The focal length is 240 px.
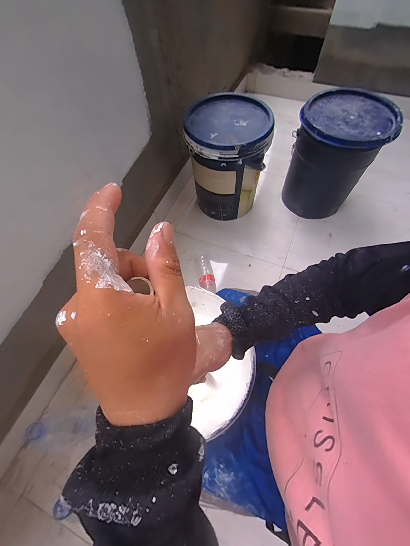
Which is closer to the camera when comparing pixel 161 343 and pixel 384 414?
pixel 161 343

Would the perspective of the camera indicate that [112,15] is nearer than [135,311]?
No

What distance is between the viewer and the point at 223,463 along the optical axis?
49.1 cm

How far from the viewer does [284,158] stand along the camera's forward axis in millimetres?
1196

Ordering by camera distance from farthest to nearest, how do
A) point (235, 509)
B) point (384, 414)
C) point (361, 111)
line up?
point (361, 111)
point (235, 509)
point (384, 414)

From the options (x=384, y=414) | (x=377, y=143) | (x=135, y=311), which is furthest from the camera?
(x=377, y=143)

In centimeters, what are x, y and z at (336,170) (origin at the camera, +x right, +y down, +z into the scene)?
(44.6, -34.6, 79.8)

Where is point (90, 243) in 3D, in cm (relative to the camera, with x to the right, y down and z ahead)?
(-5.8, -1.5, 11.9)

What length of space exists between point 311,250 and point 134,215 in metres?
0.733

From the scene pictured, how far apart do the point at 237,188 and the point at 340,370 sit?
0.763 metres

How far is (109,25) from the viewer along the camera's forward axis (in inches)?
21.95

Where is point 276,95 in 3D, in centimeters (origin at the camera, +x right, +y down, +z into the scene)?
(44.2, -108.9, 144.6)

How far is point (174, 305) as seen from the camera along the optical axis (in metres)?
0.140

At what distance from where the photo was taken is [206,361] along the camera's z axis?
0.903 feet

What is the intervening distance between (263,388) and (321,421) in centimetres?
19.0

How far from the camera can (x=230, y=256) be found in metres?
0.986

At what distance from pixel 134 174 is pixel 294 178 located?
2.014 feet

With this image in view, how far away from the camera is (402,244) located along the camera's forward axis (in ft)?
1.002

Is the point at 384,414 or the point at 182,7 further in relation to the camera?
the point at 182,7

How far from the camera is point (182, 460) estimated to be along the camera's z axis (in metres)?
0.132

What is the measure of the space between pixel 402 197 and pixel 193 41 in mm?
1074

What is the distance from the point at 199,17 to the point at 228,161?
0.548 meters

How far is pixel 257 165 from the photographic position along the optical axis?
83.7 cm
